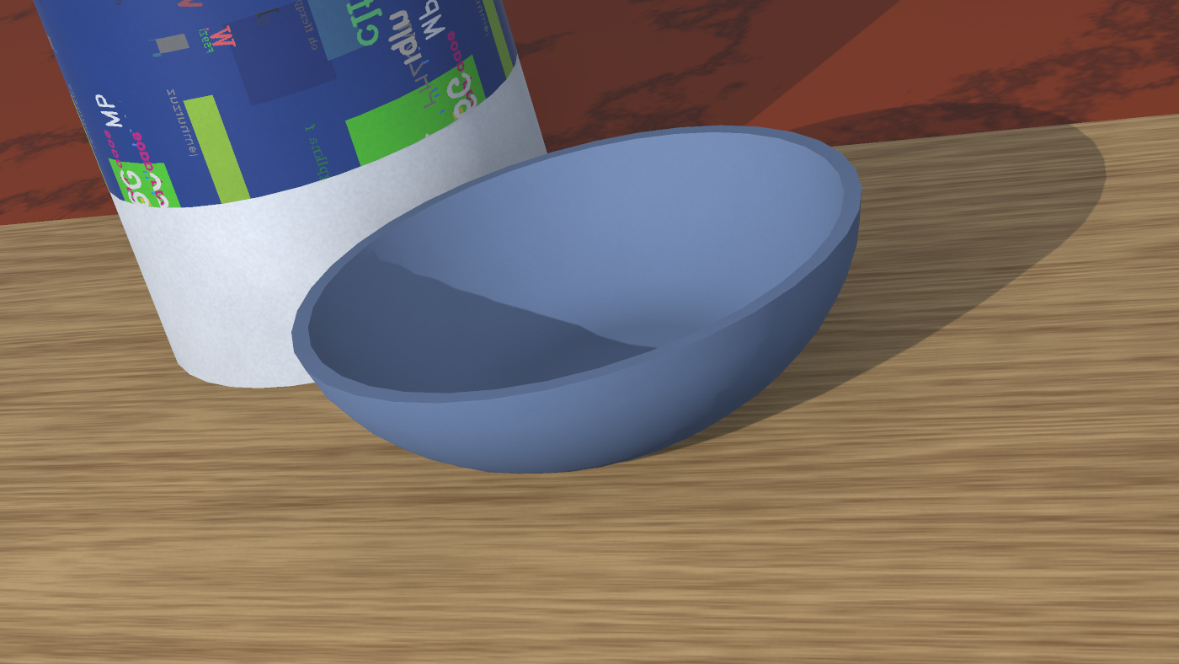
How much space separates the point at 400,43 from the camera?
403mm

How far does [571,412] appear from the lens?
0.328 m

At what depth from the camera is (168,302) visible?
43.3 centimetres

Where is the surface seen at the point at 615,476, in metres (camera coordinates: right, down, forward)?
(0.004, 0.024, 0.357)

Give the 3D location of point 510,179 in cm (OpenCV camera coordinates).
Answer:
(-1.5, -2.9, 41.2)

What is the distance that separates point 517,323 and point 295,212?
0.047m

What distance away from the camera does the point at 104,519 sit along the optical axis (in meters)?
0.394

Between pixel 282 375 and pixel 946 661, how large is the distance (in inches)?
6.94

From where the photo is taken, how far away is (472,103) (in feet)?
1.369

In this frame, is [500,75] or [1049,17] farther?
[1049,17]

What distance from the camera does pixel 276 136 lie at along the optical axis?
0.400 metres

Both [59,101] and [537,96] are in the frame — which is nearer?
[537,96]

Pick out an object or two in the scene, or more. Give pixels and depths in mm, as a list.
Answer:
- bowl (586, 298): 408 mm

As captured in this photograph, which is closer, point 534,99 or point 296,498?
point 296,498

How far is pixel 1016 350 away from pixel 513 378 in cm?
9.1

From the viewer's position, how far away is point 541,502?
0.356 m

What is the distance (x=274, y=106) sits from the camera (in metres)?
0.397

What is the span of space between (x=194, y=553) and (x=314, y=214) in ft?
0.233
